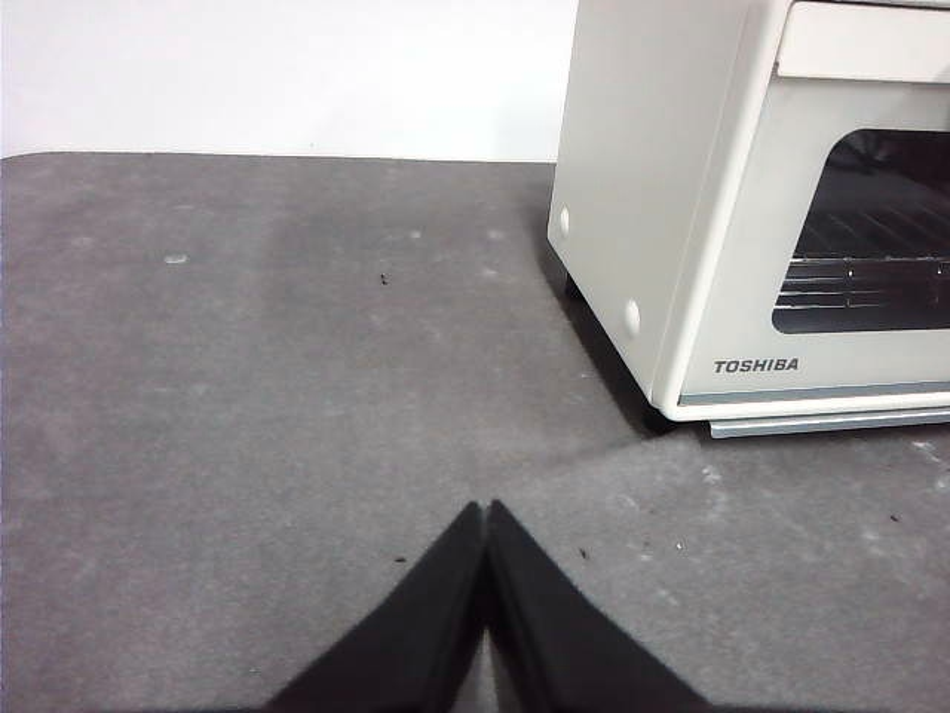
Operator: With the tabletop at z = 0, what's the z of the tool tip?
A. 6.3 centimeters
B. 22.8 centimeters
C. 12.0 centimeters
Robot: C
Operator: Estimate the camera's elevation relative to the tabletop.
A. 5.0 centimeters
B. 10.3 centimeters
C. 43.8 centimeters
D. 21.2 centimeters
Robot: D
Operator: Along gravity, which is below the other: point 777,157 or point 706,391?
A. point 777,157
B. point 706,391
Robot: B
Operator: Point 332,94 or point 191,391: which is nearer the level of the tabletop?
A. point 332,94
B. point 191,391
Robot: B
